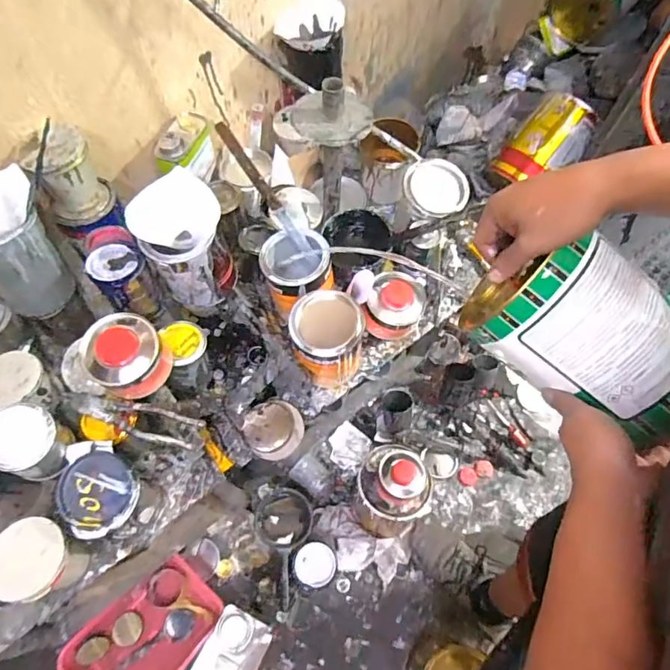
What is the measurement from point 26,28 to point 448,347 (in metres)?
1.136

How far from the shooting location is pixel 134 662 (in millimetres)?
1104

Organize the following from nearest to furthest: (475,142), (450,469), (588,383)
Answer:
(588,383)
(475,142)
(450,469)

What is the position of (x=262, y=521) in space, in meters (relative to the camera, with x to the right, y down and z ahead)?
(-0.176, 0.456, 1.167)

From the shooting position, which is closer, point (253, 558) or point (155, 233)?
point (155, 233)

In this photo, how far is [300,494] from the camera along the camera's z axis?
1204mm

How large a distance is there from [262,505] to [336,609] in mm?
302

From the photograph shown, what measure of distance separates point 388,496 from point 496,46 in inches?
50.52

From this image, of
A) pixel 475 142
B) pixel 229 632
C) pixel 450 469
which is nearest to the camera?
pixel 229 632

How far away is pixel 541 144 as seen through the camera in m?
1.056

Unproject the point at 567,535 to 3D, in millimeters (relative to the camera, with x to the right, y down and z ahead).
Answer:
(178, 154, 367)

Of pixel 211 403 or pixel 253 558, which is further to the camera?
pixel 253 558

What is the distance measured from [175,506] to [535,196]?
614mm

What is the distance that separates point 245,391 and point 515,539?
87.0 cm

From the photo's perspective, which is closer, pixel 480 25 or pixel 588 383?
pixel 588 383

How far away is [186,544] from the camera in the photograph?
1.124 meters

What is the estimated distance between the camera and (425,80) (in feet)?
4.166

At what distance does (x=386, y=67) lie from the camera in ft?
3.524

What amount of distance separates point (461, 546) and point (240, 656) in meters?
0.564

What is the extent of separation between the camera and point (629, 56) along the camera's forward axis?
1242 millimetres

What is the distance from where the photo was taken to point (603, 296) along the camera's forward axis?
0.419 meters

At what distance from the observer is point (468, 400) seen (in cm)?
136.7

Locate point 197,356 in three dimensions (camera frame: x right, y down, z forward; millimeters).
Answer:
(-200, 31, 695)
